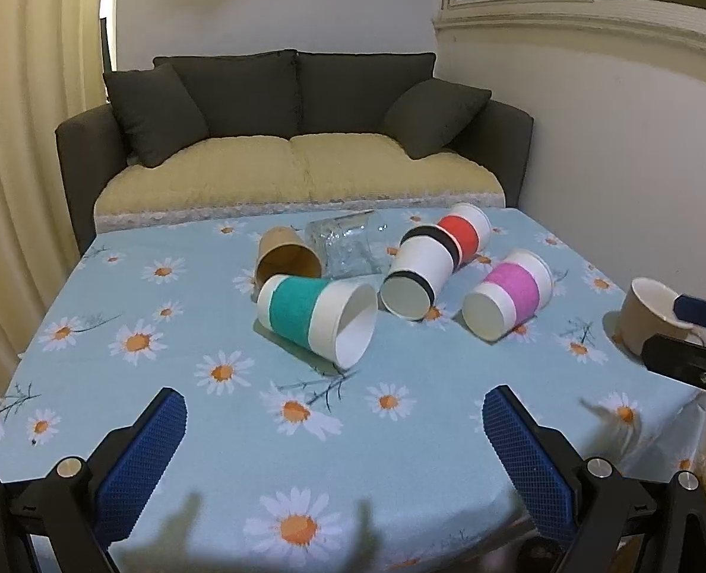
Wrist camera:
depth at the spot at pixel 184,570 (mm) = 160
Distance (the spot at pixel 499,223, the spot at pixel 184,570) (mm) = 660
distance from camera to the spot at pixel 499,223 (mm) = 621
